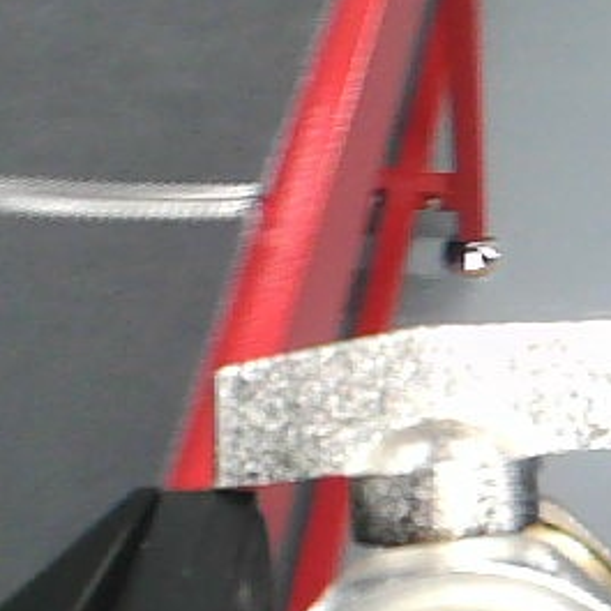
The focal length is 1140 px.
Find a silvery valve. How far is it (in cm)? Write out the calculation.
Pixel: (439, 416)
Opposite edges: (434, 328), (453, 537)
Size in pixels = √((453 - 434)² + (537 - 328)²) = 210 px
True size ≈ 2.2 cm
Depth = focal length × true size / size in pixels = 1140 × 2.2 / 210 = 11.9 cm
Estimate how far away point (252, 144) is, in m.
0.648
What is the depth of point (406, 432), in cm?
11.8
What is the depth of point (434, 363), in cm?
12.0
